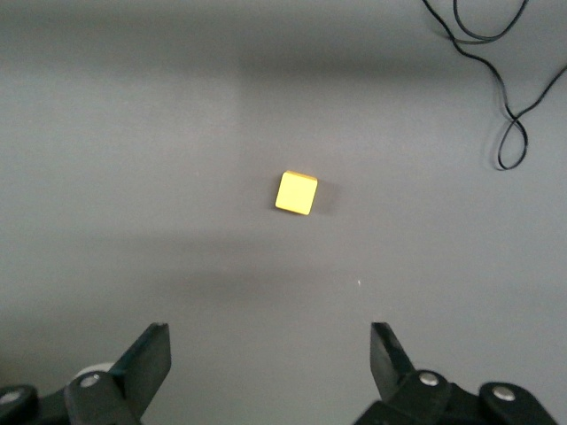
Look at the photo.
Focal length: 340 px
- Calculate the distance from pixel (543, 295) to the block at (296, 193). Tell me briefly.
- ~42.5 cm
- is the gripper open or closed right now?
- it's open
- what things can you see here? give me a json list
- ["yellow block", "black cable", "black gripper fingers", "grey surface"]
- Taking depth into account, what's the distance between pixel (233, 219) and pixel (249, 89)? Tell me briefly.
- 19.9 cm
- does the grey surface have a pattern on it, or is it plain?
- it's plain grey with no printed pattern, just some soft shadows.
